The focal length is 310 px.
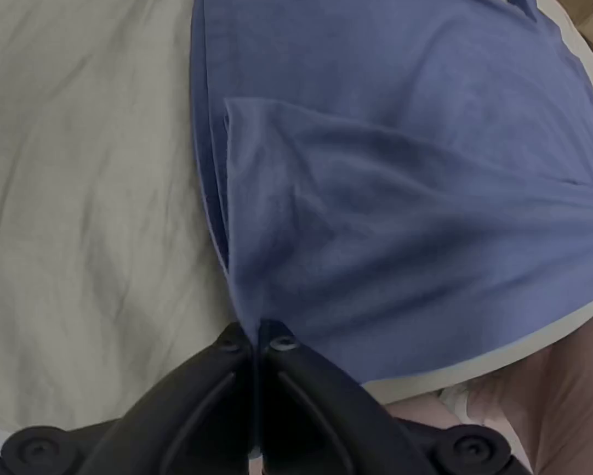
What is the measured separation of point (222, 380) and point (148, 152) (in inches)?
4.78

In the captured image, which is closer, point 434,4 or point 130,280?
point 130,280

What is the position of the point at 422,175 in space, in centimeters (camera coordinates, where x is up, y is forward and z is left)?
(3.7, 18.5, -8.0)

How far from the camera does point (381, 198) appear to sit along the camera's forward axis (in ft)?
0.57

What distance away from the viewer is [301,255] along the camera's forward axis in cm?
15.8

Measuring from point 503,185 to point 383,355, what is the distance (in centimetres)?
14.9

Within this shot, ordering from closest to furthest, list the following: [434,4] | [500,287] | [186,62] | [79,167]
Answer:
[79,167] → [186,62] → [500,287] → [434,4]

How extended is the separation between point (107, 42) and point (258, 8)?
0.357 feet

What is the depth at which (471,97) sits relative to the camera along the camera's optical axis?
208mm

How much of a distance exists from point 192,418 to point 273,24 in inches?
8.81

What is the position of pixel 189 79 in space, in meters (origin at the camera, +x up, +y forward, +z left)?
(0.091, 0.156, 0.060)

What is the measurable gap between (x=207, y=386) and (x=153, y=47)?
185mm

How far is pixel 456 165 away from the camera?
0.625 ft

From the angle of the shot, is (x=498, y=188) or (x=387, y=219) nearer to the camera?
(x=387, y=219)

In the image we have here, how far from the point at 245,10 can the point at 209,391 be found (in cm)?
22.6

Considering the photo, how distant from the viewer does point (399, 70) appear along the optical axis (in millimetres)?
195

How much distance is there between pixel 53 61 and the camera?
131 mm

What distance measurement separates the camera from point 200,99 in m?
0.15

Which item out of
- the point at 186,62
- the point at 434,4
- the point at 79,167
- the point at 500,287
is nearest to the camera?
the point at 79,167

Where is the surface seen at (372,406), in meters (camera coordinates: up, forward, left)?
(-0.041, 0.068, -0.019)

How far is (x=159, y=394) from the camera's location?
66mm

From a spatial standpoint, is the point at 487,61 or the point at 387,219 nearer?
the point at 387,219

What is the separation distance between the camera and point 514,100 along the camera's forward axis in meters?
0.22
